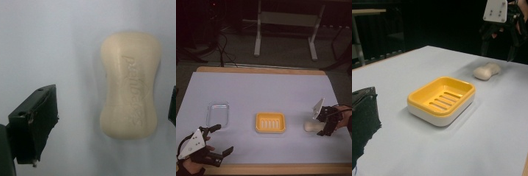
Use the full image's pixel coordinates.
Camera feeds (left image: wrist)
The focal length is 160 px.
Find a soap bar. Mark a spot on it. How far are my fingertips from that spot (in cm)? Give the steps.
Where the fingertips would meet: at (109, 100), depth ~ 11.2 cm
Soap bar: at (129, 86), depth ~ 12.6 cm
Ahead = object depth - fingertip depth = 12.6 - 11.2 = 1.4 cm
Right of the fingertips ~ 1.7 cm
Down from the fingertips ~ -1.0 cm
Distance = sqrt(ahead**2 + right**2 + down**2) = sqrt(1.4**2 + 1.7**2 + (-1.0)**2) = 2.4 cm
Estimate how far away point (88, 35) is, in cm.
15.0
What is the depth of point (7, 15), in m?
0.146
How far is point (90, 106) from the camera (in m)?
0.162
